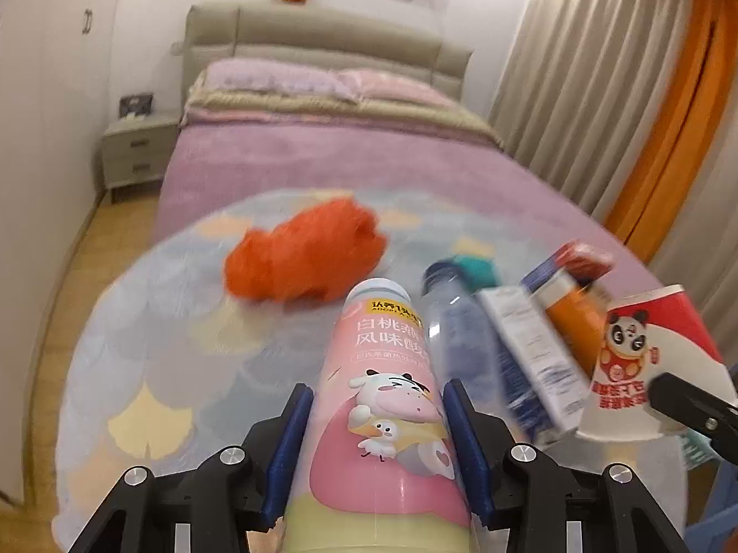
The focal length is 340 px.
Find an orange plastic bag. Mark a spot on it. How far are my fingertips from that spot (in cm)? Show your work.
Where the fingertips would meet: at (380, 395), depth ≈ 13.1 cm
Orange plastic bag: at (303, 255), depth ≈ 22.7 cm
Forward = object depth - fingertip depth = 22.7 - 13.1 = 9.6 cm
Right of the fingertips ≈ -5.3 cm
Down from the fingertips ≈ -7.0 cm
Total distance = √(forward² + right² + down²) = √(9.6² + (-5.3)² + (-7.0)²) = 13.0 cm
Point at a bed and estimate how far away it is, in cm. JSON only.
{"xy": [336, 162], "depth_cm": 101.3}
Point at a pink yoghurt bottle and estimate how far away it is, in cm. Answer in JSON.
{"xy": [380, 437], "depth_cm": 8.1}
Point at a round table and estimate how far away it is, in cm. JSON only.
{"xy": [171, 382], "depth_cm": 18.1}
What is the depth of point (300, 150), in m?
1.038
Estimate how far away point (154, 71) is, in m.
1.334
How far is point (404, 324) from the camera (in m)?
0.136
